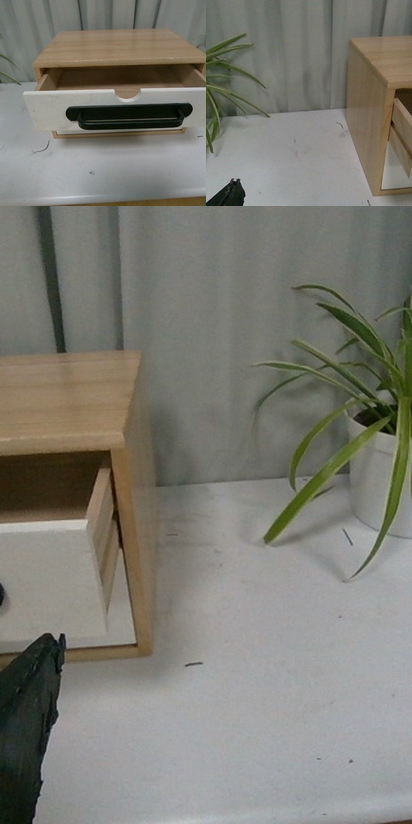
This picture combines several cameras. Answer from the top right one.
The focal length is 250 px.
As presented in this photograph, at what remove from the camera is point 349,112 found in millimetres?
578

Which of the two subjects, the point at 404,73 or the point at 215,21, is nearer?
the point at 404,73

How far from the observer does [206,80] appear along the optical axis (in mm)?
585

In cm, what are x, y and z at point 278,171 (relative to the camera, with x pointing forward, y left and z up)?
(46.7, 5.9, -13.2)

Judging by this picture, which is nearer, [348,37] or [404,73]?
[404,73]

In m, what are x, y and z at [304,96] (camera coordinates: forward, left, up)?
(0.647, 0.012, 0.016)

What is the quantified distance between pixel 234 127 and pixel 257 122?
0.06 meters

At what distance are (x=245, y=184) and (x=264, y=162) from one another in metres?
0.07

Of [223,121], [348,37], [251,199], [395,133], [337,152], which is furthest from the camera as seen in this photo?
[223,121]

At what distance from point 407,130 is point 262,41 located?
1.323ft

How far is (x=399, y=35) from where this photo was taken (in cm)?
58.3

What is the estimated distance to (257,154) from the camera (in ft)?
1.69

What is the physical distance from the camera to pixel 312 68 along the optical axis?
612 millimetres

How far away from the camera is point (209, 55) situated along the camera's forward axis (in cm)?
54.5

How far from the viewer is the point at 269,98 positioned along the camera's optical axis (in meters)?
0.64

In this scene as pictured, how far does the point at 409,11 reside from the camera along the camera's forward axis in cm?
56.8

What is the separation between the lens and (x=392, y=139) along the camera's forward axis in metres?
0.34

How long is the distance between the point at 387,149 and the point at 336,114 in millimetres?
314

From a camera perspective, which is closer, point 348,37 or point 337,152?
point 337,152

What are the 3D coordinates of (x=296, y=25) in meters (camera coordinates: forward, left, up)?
(0.563, 0.028, 0.170)

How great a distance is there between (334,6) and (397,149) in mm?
347

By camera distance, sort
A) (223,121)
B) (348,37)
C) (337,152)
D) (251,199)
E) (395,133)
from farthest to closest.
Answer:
1. (223,121)
2. (348,37)
3. (337,152)
4. (251,199)
5. (395,133)

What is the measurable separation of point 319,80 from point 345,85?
67mm
